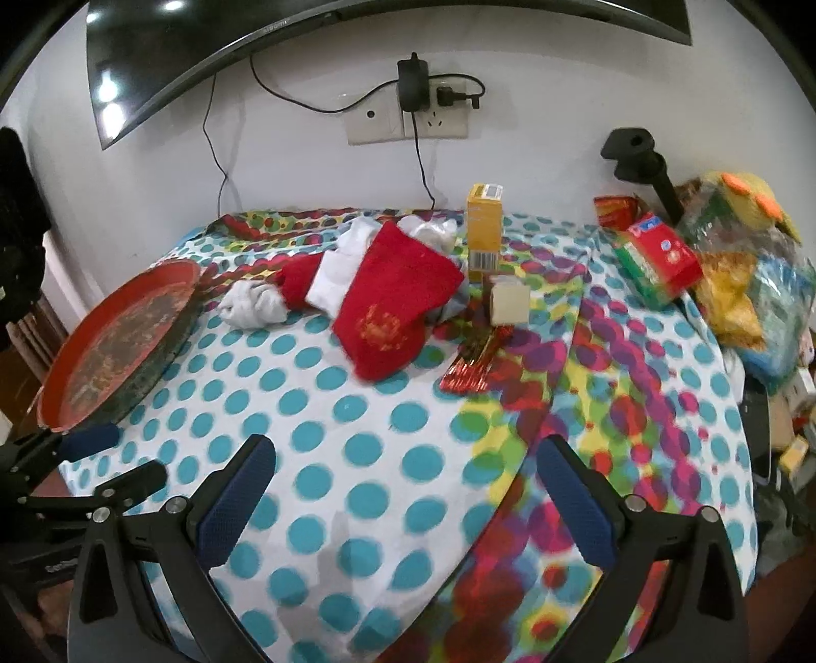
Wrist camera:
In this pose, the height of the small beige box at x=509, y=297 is 0.048 m.
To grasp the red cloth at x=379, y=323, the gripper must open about 0.060 m.
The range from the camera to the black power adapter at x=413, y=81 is 0.270 m.
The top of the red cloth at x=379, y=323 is 0.073 m above the table.
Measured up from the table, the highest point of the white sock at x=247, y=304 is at 0.045 m.
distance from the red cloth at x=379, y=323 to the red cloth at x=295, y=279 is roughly 0.121 m
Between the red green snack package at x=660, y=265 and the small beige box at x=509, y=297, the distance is 0.183 m.
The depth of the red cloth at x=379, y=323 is 0.201 m.
